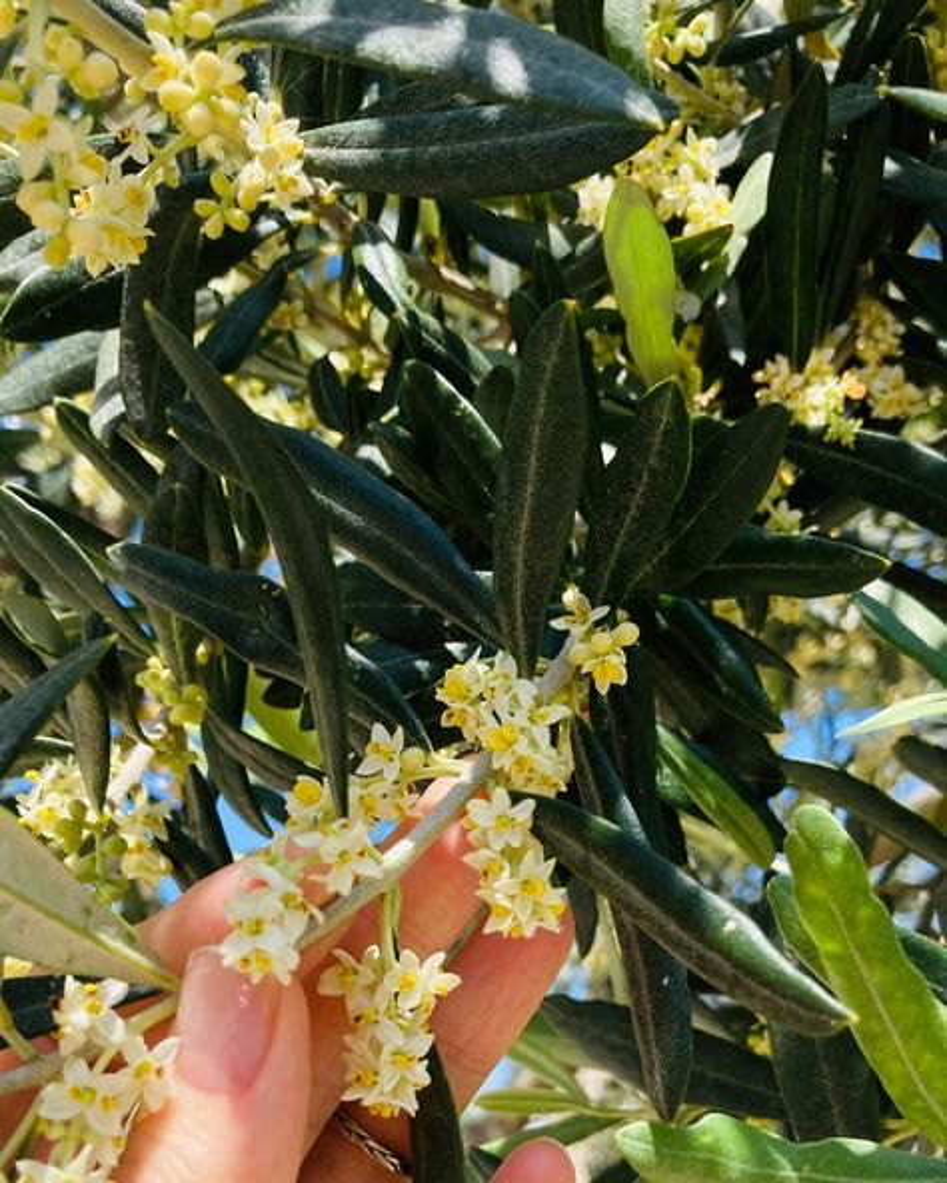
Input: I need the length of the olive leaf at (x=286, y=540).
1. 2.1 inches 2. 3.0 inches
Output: 1
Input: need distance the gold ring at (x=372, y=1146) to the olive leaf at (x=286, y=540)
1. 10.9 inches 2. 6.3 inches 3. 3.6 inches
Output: 3
